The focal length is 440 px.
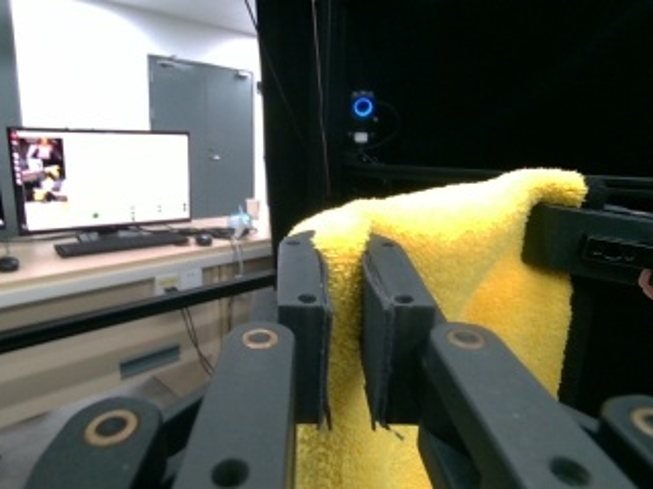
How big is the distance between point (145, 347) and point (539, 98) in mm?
1346

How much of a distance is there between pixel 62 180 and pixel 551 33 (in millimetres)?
1509

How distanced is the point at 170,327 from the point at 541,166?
1207 mm

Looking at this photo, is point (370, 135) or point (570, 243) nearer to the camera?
point (570, 243)

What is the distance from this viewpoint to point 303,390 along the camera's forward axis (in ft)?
0.26

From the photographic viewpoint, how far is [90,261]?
4.307ft

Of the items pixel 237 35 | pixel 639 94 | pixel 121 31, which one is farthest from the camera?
pixel 237 35

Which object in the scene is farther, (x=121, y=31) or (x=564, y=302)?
(x=121, y=31)

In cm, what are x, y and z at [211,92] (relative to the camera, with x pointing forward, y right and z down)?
(451.0, -119.7, -157.8)

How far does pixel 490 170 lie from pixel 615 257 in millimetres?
1094

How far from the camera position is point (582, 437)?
5.1cm

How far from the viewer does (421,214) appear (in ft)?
0.41

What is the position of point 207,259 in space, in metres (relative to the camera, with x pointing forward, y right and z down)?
(1.510, -0.414, 0.053)

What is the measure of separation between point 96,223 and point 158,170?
0.989ft

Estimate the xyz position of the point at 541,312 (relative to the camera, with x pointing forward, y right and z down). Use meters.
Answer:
(0.179, 0.084, 0.027)

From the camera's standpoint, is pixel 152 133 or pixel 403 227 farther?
pixel 152 133

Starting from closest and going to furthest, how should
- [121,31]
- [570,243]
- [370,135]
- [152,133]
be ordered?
[570,243] → [370,135] → [152,133] → [121,31]

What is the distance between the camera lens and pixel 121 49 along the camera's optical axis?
12.433ft

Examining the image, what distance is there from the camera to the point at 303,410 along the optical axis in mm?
81

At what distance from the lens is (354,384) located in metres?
0.10

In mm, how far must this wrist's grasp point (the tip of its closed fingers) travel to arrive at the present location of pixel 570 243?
107

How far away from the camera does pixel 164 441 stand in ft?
0.19

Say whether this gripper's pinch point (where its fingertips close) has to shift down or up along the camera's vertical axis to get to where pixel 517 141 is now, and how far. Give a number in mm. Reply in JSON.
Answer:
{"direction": "up", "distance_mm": 265}

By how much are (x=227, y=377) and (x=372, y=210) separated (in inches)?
2.52

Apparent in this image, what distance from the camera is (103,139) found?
151.5 cm

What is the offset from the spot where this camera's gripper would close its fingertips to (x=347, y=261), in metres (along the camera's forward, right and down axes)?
(-0.018, 0.004, -0.004)

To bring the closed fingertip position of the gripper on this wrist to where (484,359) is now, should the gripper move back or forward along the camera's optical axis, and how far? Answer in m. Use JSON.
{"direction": "back", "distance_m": 0.047}
